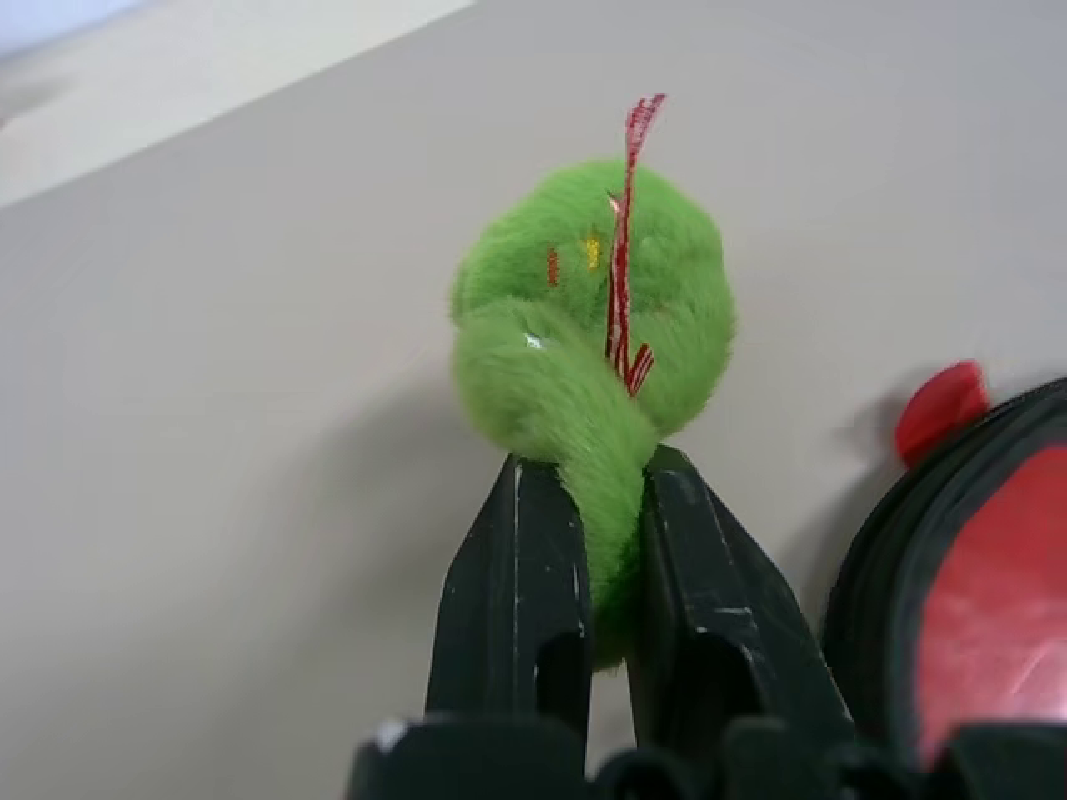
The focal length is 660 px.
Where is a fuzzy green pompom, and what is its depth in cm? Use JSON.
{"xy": [542, 392], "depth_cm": 8.1}
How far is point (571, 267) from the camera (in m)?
0.097
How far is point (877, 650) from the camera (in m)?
0.124
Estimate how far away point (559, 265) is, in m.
0.096
